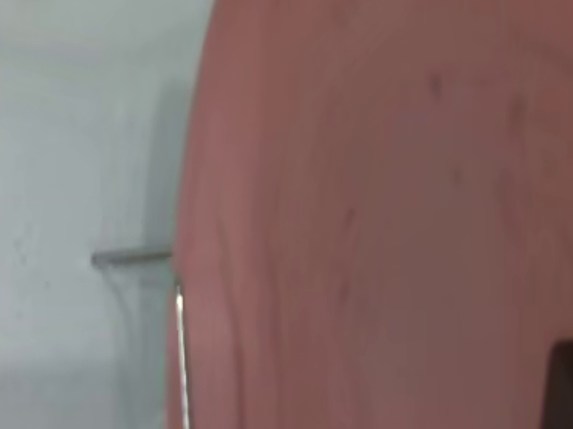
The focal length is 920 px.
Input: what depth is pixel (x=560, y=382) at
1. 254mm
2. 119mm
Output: 2
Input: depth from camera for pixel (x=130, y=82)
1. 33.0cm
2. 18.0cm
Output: 1
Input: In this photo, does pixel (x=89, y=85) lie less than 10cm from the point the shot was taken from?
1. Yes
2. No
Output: 2
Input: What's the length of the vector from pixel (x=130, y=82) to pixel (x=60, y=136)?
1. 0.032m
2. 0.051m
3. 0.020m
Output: 1
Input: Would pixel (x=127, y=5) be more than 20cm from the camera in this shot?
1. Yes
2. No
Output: 1
